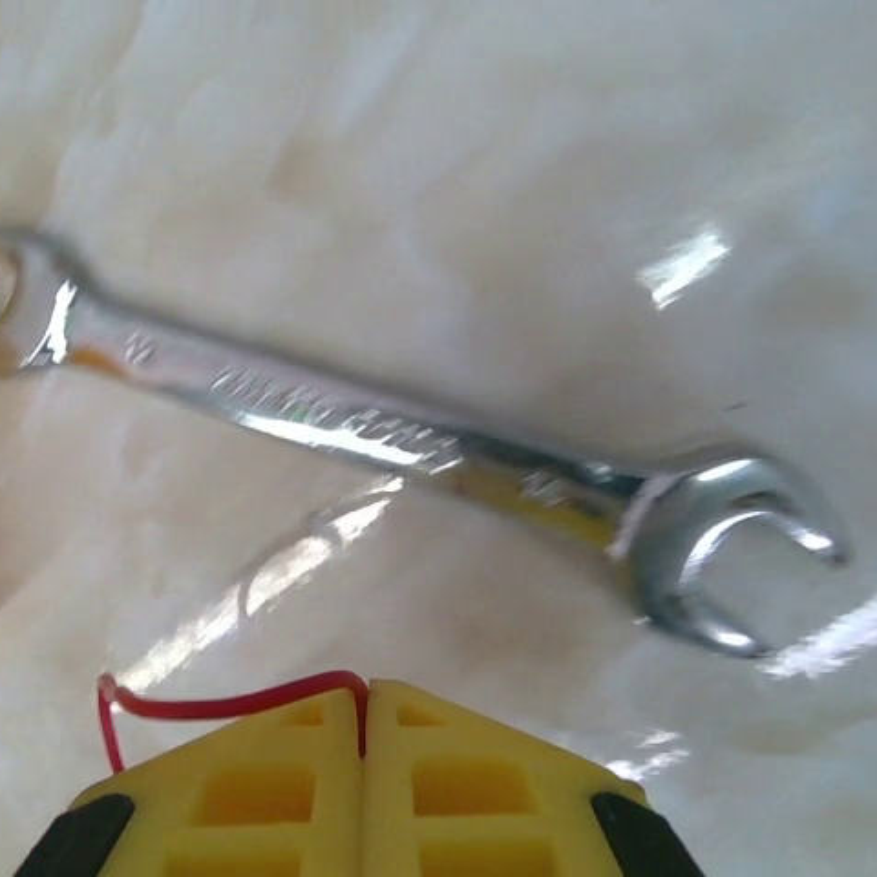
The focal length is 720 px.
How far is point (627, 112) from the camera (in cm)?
10.3
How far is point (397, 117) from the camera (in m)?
0.111
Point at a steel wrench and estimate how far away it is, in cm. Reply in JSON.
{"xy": [664, 516], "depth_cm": 10.4}
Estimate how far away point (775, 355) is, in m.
0.101
